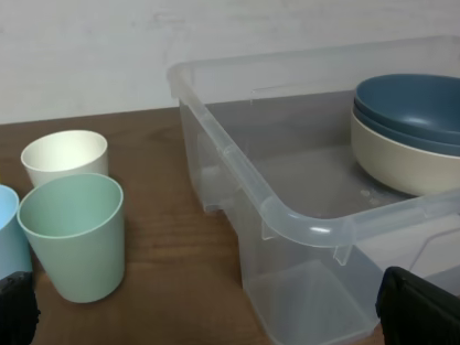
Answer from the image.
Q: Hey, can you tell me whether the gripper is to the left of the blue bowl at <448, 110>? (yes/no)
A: Yes.
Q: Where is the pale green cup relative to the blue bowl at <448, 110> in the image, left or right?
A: Left.
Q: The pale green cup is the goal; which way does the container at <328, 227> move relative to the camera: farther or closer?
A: Farther.
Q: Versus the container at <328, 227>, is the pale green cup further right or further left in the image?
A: Left.
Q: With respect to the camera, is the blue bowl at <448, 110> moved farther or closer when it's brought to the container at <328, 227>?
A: Closer.
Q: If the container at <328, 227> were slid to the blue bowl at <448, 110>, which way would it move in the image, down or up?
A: Up.
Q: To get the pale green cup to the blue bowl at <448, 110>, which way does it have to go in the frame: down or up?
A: Up.
